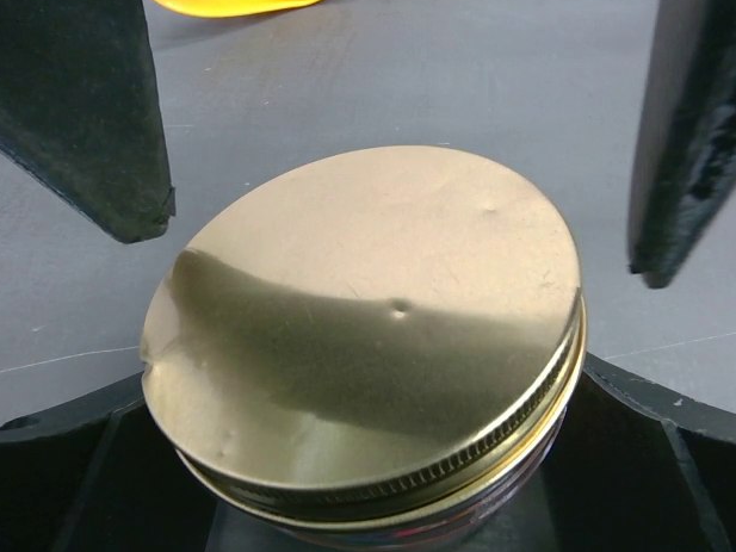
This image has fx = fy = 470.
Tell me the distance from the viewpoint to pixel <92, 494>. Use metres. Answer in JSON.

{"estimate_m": 0.072}

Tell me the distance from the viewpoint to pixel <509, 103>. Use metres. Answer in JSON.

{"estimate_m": 0.221}

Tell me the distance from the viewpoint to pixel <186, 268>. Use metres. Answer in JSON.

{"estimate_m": 0.098}

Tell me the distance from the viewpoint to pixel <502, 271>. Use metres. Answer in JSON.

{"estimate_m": 0.081}

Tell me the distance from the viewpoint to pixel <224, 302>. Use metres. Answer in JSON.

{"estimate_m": 0.089}

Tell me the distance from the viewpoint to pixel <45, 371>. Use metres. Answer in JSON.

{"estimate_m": 0.165}

